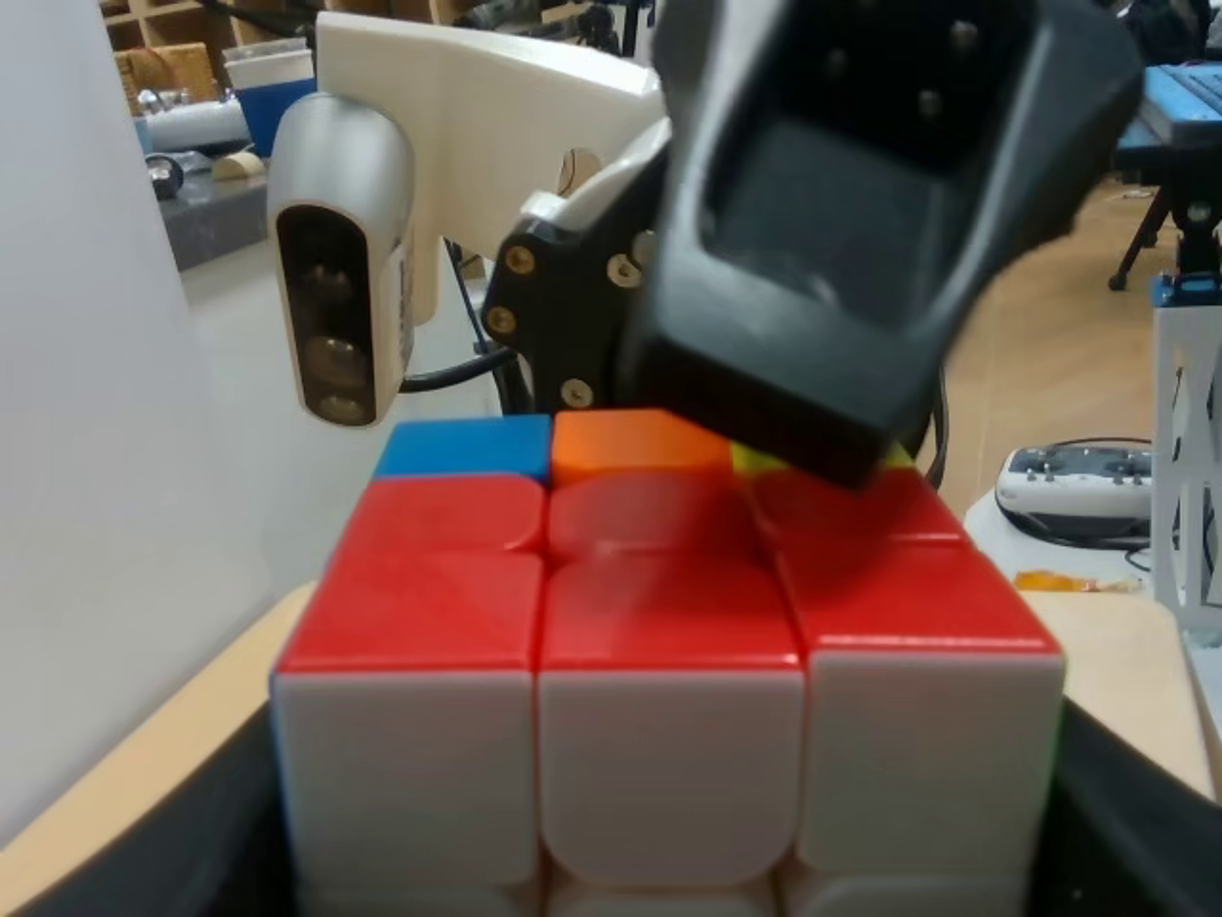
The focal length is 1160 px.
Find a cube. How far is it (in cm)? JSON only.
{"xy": [669, 658], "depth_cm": 7.7}
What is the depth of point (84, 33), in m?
0.72
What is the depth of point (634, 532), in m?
0.10
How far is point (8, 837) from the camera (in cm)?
63.9
